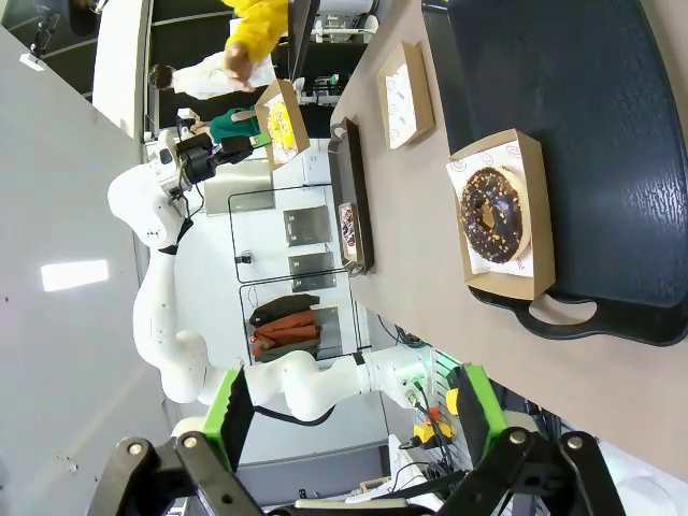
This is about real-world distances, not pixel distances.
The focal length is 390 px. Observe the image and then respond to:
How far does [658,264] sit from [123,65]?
16.549 ft

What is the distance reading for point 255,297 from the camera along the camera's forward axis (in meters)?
4.51

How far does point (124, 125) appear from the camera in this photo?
12.415ft

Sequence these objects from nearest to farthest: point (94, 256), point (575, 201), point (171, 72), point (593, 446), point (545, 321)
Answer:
point (593, 446)
point (575, 201)
point (545, 321)
point (171, 72)
point (94, 256)

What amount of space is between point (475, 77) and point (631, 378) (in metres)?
0.34

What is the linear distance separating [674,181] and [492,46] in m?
0.24

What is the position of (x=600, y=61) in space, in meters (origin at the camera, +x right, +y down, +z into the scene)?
(0.188, -0.152, 0.214)

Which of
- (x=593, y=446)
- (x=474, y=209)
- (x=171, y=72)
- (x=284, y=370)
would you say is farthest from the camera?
(x=171, y=72)

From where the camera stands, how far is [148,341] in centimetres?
76.9

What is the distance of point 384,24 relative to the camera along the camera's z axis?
0.62 meters

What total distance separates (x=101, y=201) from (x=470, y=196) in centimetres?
373.7

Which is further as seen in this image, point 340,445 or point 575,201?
point 340,445

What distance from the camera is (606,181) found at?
24.0 cm

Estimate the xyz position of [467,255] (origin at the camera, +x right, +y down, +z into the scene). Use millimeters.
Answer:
(137, -14, 424)

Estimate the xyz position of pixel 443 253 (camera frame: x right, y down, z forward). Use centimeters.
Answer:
(14.3, -2.1, 55.8)

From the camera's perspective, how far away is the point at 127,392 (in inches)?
123.06

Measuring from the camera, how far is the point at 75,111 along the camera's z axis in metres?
2.59

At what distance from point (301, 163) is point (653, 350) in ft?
15.26

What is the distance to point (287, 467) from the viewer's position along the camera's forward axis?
4.51 meters

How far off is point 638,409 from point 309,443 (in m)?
4.75

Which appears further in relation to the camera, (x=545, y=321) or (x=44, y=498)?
(x=44, y=498)

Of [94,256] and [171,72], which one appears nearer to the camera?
[171,72]

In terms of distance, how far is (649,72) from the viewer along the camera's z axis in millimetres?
175
